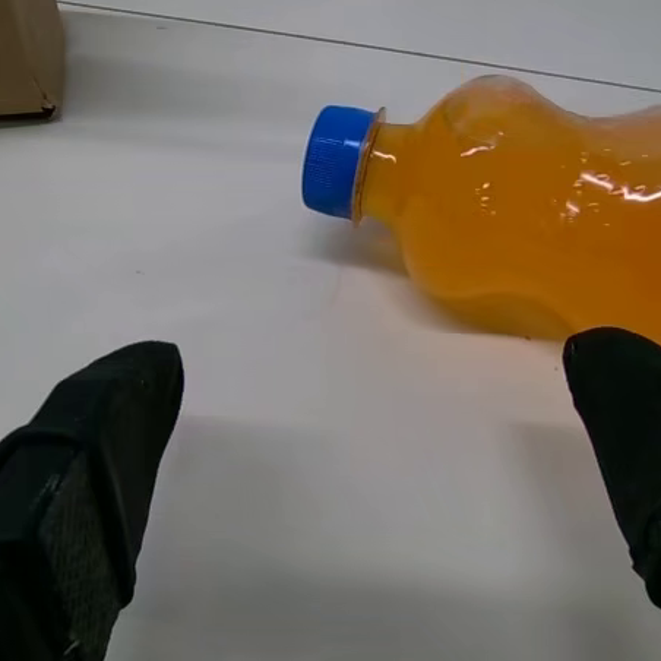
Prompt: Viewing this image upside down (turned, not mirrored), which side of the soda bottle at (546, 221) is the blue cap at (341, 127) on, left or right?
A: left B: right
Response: B

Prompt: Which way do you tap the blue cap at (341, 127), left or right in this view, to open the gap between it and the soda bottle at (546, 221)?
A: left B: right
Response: A

